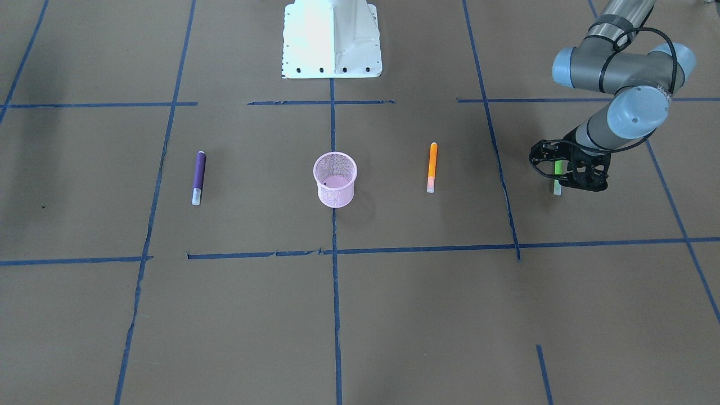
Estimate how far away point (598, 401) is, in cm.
73.5
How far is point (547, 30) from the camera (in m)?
1.137
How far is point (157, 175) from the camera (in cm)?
88.8
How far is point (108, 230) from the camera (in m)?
0.839
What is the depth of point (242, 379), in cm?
72.8
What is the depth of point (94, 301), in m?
0.775
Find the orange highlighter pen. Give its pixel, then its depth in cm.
(432, 167), 92.1 cm
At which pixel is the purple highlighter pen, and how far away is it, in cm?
(201, 161), 89.9 cm
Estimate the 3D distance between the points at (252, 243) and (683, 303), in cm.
92.2
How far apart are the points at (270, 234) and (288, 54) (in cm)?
50.4
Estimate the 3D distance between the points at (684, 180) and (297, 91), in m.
0.985
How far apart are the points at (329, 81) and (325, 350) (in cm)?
66.4
